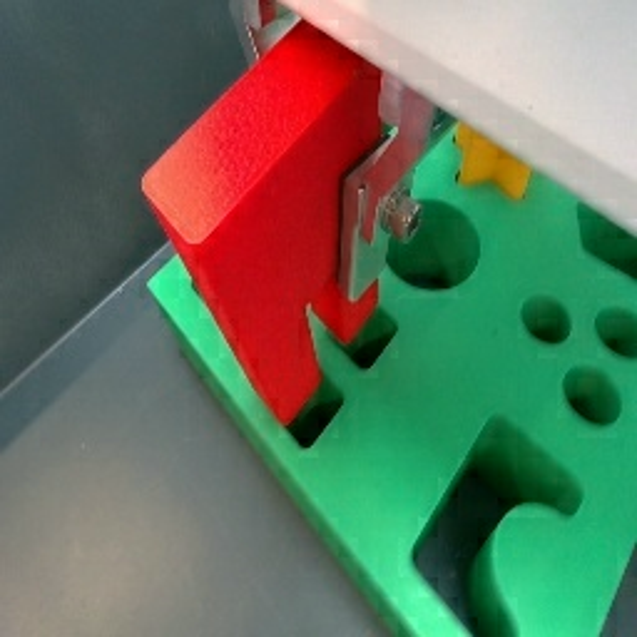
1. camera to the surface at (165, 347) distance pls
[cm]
26.3 centimetres
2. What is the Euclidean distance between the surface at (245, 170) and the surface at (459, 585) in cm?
16.7 centimetres
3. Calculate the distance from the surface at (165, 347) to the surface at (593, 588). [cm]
24.2 centimetres
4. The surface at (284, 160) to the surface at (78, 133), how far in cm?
21.8 centimetres
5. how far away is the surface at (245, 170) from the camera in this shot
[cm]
10.0 centimetres
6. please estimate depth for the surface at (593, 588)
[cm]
13.2 centimetres
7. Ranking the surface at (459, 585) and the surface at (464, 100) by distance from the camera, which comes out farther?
The surface at (459, 585)
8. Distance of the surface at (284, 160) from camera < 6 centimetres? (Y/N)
N
